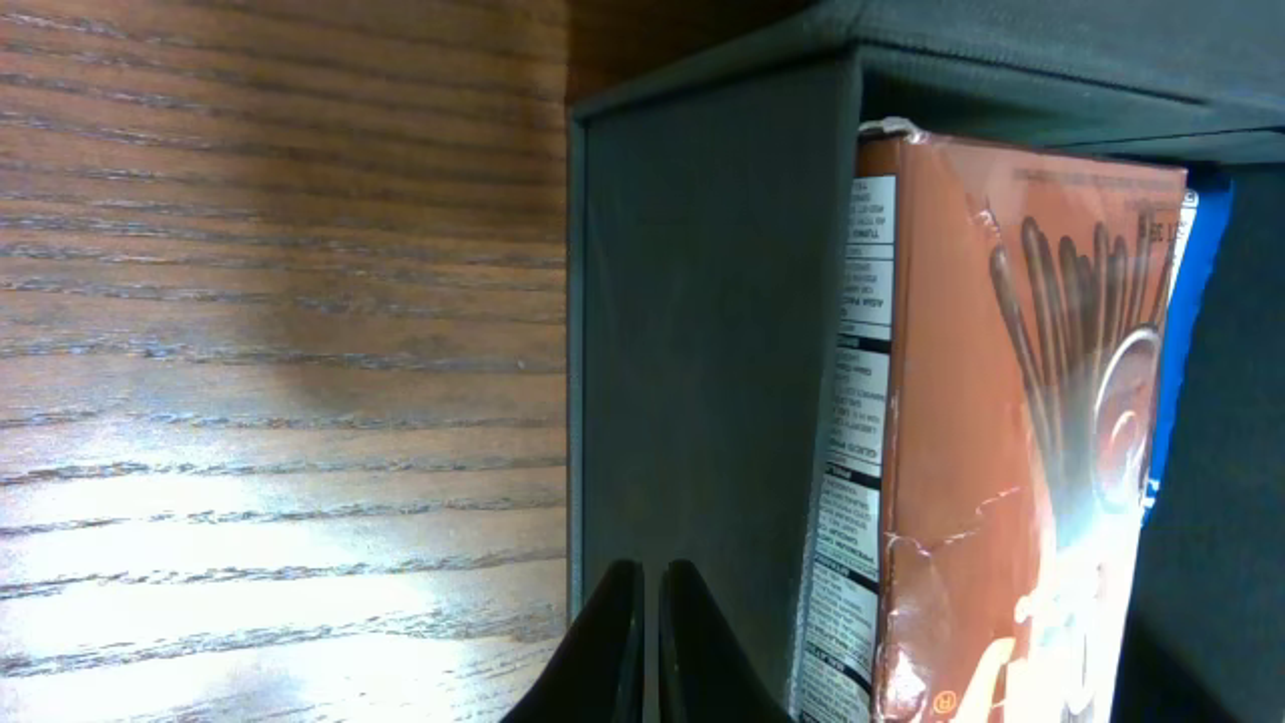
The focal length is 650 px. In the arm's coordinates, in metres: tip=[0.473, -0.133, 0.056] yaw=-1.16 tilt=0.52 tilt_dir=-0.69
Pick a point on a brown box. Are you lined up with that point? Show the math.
Brown box: pixel (1010, 242)
Going straight down, the gripper lands at: (515, 451)
Offset right in the picture ~ 0.039 m
Offset up in the picture ~ 0.051 m
Picture right, in the arm's axes = (cos(yaw), sin(yaw)) = (cos(-1.16), sin(-1.16)) = (0.399, -0.917)
Picture up, in the arm's axes = (-sin(yaw), cos(yaw)) = (0.917, 0.399)
Move = offset right * picture right + offset up * picture up = 0.039 * (0.399, -0.917) + 0.051 * (0.917, 0.399) = (0.062, -0.015) m
New position = tip + move = (0.473, -0.133) + (0.062, -0.015) = (0.535, -0.148) m
Length of the move = sqrt(0.062**2 + (-0.015)**2) = 0.064 m
Lined up (within 0.02 m)? 0.064 >= 0.02, so no
